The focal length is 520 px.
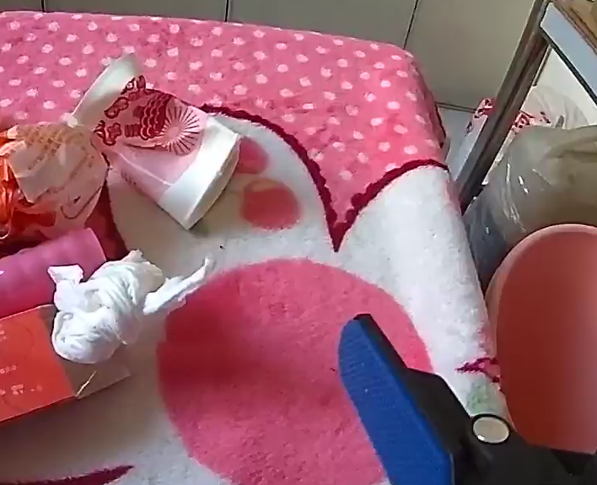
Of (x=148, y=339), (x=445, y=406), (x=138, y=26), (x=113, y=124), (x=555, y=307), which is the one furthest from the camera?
(x=555, y=307)

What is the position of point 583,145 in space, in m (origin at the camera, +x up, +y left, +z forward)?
(0.104, -0.364, 0.573)

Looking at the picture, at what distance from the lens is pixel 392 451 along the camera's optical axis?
96 mm

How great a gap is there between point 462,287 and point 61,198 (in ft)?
0.58

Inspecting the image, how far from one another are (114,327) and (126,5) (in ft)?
3.27

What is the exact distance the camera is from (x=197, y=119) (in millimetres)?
231

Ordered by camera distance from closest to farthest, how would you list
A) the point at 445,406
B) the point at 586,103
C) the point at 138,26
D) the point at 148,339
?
the point at 445,406
the point at 148,339
the point at 138,26
the point at 586,103

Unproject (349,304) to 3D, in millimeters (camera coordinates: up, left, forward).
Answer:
(-27, -23, 226)

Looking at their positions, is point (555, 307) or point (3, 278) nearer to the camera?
point (3, 278)

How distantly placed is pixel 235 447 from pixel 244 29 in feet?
0.88

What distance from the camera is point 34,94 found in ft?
0.89

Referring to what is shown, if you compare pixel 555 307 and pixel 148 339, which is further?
pixel 555 307

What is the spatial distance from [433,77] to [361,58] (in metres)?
0.90

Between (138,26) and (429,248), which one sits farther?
(138,26)

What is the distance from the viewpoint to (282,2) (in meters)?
0.99

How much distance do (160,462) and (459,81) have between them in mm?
1181

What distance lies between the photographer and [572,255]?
0.35m

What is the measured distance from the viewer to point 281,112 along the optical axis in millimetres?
299

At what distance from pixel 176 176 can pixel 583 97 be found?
1075mm

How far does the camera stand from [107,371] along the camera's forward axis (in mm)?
178

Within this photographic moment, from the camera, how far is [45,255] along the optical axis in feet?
0.61

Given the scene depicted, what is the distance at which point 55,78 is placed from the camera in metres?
0.28

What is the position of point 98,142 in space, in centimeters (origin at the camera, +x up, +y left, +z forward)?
(4.8, 9.6, 23.5)
